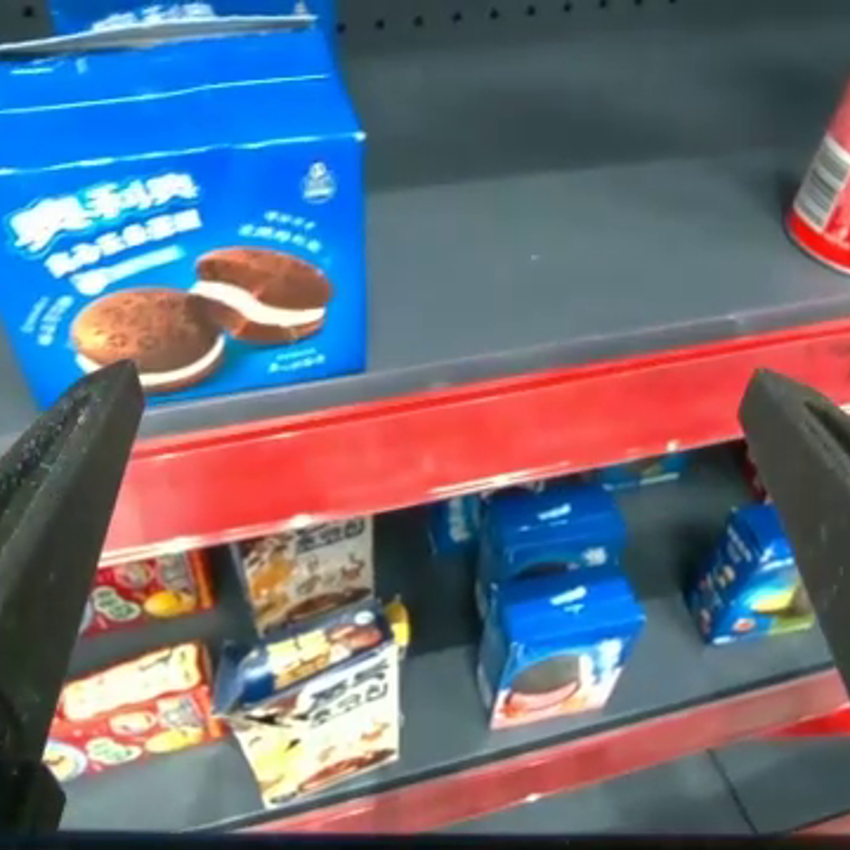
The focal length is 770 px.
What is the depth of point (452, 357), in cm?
26.8
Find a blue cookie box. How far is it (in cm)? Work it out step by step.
Location: (556, 522)
Opposite edges: (480, 557), (616, 510)
Apparent span = sqrt((616 - 480)**2 + (557 - 510)**2) = 144 px
True span ~ 10.2 cm
Distance from the camera = focal length * true span / apparent span = 770 * 10.2 / 144 = 54.5 cm
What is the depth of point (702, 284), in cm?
30.3
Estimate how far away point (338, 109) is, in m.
0.21
